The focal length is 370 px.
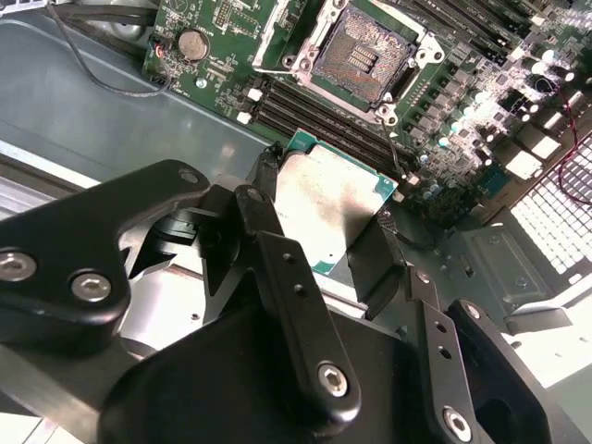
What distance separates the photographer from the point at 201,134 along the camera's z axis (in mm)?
264

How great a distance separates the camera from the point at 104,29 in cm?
27.6

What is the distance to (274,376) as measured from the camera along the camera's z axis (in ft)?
0.223

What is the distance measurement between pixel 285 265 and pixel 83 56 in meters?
0.264

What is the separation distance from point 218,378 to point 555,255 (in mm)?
263

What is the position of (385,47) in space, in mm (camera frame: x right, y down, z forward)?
(65, -124, 262)

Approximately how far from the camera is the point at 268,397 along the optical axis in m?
0.064

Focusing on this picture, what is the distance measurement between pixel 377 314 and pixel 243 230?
2.28 inches

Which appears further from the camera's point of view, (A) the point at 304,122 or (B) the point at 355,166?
(A) the point at 304,122

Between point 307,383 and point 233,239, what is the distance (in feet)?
0.185

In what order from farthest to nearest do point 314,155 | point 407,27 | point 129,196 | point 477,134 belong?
point 477,134
point 407,27
point 314,155
point 129,196

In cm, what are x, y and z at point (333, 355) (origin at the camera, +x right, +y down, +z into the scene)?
(0.7, 2.5, 6.8)

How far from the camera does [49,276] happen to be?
0.199ft

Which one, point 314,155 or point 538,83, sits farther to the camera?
point 538,83

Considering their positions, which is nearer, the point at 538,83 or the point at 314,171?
the point at 314,171

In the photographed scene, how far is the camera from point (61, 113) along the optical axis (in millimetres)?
206

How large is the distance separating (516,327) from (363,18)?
0.741 ft

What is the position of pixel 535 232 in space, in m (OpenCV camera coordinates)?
(0.178, 0.009, 0.268)

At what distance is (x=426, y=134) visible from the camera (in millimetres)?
301

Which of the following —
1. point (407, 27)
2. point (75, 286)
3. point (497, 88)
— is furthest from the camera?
point (497, 88)

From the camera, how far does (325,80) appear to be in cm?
27.8

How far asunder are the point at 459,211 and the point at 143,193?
1.031 ft

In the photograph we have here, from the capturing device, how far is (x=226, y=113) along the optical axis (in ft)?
0.976
